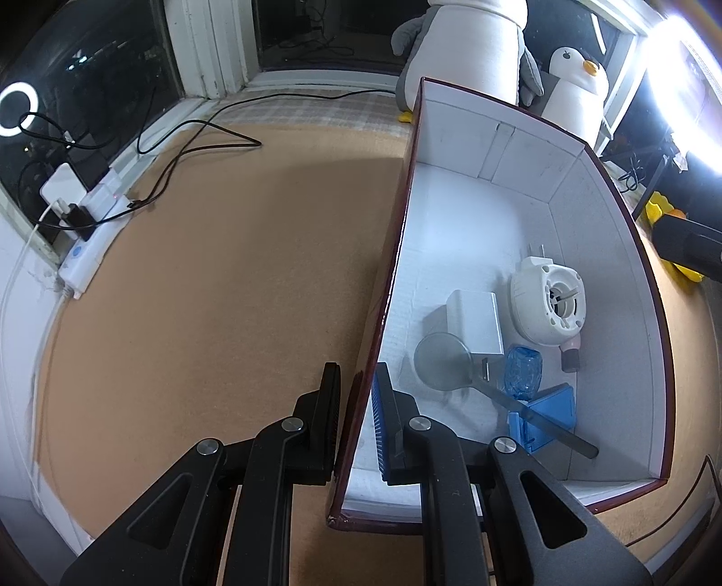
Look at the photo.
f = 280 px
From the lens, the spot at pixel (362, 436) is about 0.159 m away.
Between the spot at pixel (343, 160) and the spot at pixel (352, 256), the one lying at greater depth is the spot at pixel (343, 160).
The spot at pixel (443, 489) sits 0.052 m from the camera.
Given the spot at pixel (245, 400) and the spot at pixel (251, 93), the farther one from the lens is the spot at pixel (251, 93).
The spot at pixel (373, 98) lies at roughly 0.366 m from the camera.
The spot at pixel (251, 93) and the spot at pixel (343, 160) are 0.307 m apart.
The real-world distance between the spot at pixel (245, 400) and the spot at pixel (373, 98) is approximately 0.455 m.
